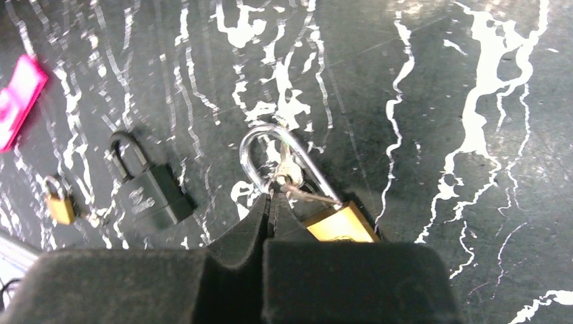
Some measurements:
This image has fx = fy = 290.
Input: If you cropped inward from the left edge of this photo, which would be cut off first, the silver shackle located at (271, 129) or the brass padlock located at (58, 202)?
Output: the brass padlock
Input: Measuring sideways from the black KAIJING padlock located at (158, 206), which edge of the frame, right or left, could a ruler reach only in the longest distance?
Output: right
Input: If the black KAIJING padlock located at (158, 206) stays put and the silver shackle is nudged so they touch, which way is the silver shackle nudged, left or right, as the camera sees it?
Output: left
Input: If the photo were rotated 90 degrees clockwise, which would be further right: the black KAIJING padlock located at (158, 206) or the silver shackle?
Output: the silver shackle
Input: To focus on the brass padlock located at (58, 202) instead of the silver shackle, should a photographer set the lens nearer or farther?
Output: farther
